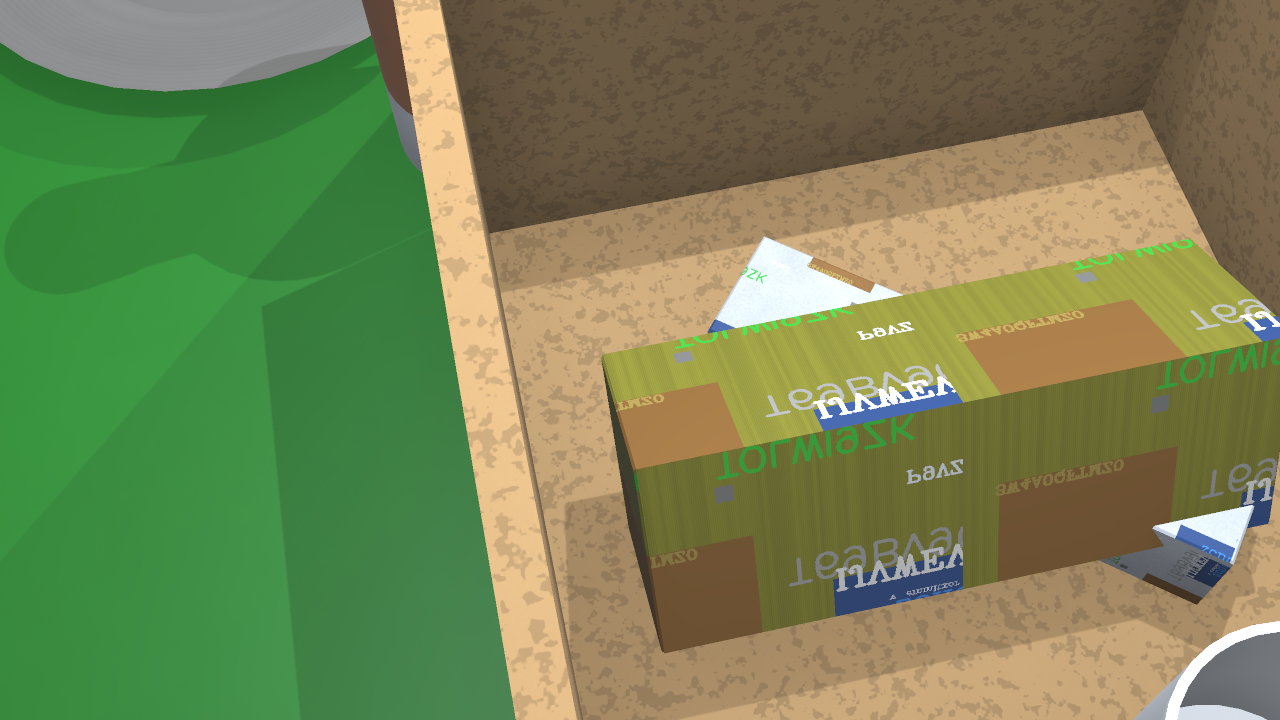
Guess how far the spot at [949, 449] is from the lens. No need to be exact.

43 cm

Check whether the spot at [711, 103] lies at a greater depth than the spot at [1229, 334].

Yes

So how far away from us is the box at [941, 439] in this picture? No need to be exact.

43 cm

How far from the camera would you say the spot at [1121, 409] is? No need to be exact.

43 cm

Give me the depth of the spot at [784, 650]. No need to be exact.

48 cm

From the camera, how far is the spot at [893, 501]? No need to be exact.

43 cm

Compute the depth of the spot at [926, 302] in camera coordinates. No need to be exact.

47 cm

